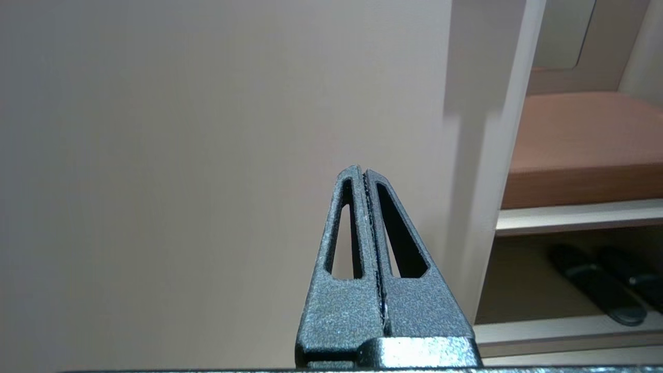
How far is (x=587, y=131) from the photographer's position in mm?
748

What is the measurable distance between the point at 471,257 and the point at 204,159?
0.41 metres

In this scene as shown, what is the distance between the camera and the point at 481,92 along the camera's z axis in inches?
15.42

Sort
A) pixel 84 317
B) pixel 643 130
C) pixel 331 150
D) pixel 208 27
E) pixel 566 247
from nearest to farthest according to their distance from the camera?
pixel 208 27 → pixel 331 150 → pixel 84 317 → pixel 643 130 → pixel 566 247

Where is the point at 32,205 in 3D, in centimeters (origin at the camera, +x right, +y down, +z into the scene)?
(-37.7, 1.9, 42.0)

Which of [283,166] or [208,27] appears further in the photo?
[283,166]

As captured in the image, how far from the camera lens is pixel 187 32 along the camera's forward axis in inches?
13.23

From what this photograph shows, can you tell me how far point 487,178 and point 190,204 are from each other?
15.53 inches

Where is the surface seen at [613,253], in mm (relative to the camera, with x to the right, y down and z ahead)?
(834, 185, 987)

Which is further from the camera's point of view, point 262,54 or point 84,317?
point 84,317

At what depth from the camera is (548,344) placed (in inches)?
32.03

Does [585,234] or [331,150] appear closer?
[331,150]

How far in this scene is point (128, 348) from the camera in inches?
22.36

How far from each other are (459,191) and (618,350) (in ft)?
2.42

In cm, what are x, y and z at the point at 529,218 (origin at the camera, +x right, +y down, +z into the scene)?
(37.9, 5.3, 64.2)

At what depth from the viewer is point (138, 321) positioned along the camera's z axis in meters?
0.54

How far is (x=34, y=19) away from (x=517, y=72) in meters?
0.50

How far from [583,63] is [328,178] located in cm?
98.3

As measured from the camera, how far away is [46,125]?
1.219 feet

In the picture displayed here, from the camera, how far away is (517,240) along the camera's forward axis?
1.06 meters

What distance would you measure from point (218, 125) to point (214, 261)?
0.678 feet

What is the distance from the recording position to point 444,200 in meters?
0.47

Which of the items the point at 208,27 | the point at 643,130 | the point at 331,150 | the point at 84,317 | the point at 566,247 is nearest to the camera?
the point at 208,27
